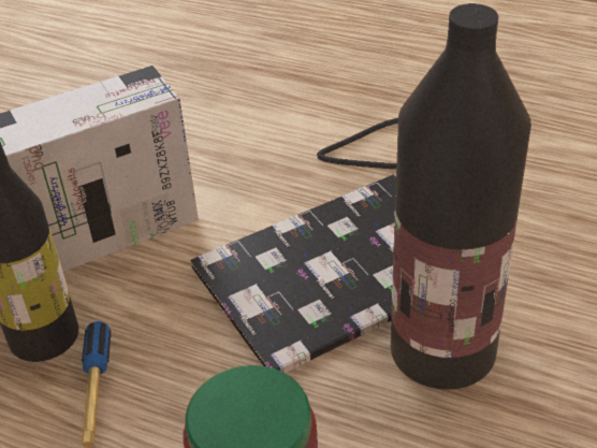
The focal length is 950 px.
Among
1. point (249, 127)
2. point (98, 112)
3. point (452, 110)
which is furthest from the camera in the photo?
point (249, 127)

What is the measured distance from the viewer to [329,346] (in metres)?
0.79

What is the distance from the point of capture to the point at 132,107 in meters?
0.81

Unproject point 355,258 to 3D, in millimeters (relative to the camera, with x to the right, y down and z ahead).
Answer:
(52, 31, 857)

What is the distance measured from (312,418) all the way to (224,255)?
0.27m

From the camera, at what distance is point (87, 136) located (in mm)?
799

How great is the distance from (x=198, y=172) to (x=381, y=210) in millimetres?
198

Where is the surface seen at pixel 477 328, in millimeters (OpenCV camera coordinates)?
(134, 78, 711)

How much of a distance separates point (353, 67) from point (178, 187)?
31.9cm

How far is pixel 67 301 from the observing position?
0.79 meters

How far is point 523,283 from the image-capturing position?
2.748 ft

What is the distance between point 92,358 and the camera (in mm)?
770

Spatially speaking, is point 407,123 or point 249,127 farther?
point 249,127

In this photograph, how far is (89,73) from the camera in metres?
1.12

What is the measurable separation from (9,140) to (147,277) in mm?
173

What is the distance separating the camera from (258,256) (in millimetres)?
864

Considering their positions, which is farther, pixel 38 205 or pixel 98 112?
pixel 98 112
